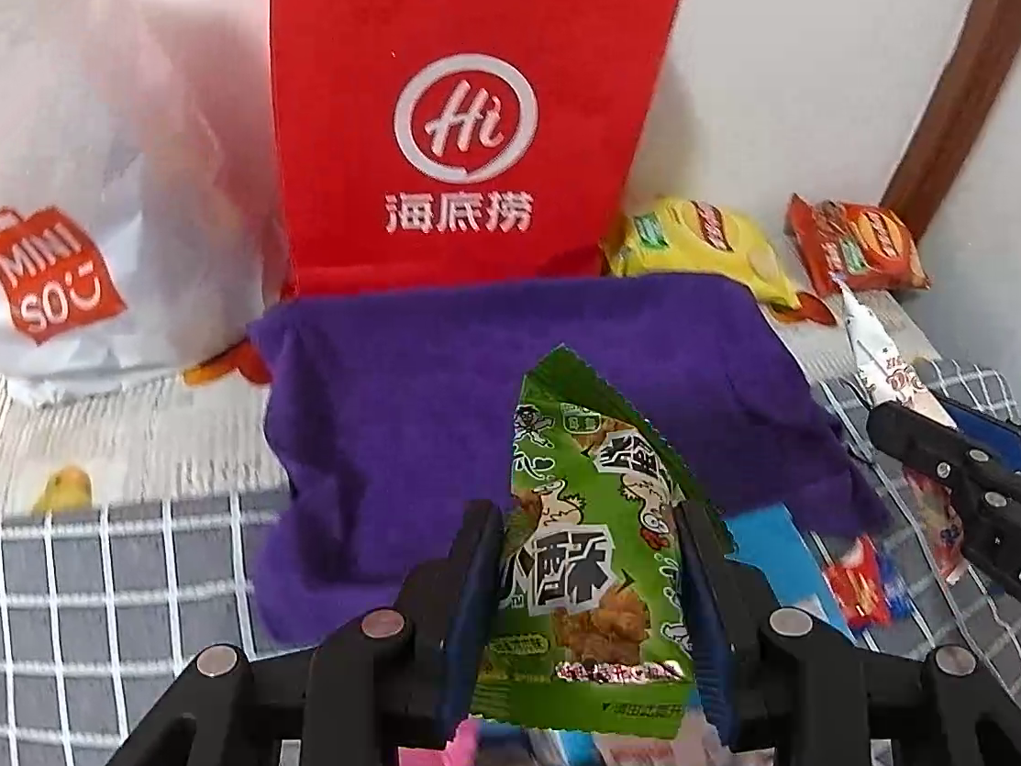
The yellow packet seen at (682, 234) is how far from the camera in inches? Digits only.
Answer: 18.5
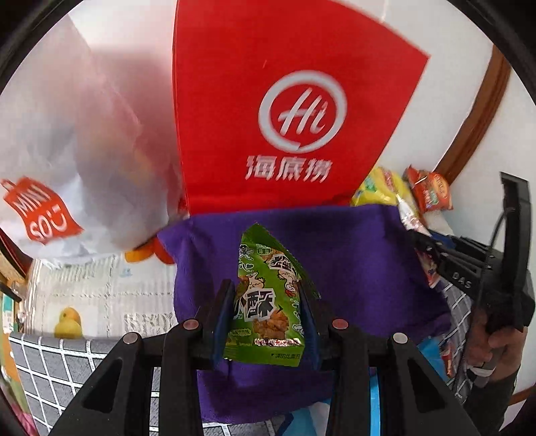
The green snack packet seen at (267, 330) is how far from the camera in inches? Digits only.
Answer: 3.3
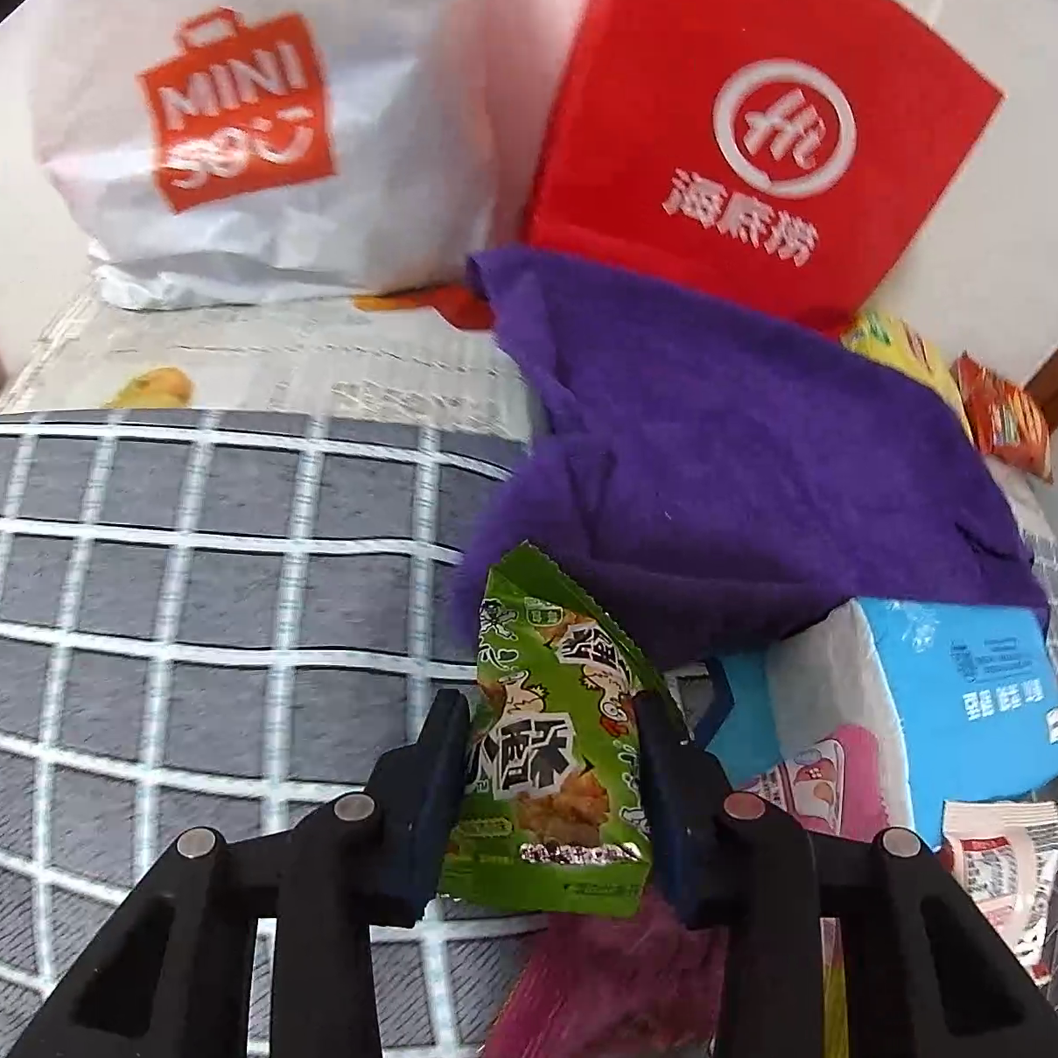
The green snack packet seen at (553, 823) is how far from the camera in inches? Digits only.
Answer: 3.3
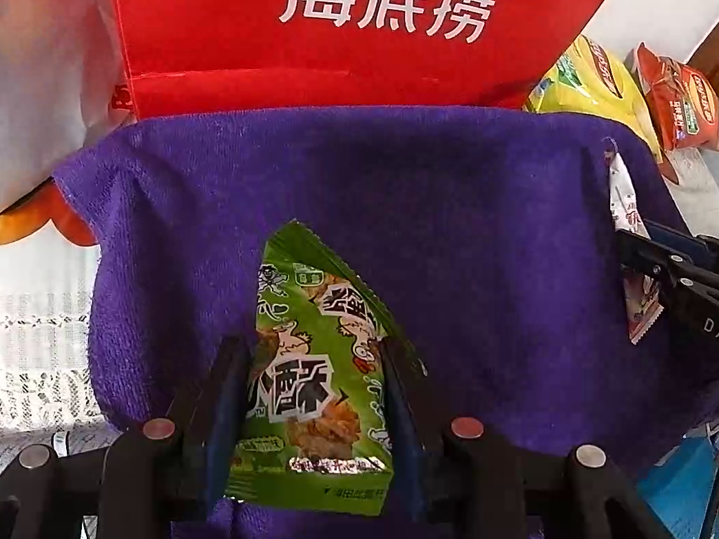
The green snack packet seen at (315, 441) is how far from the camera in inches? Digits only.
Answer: 3.3
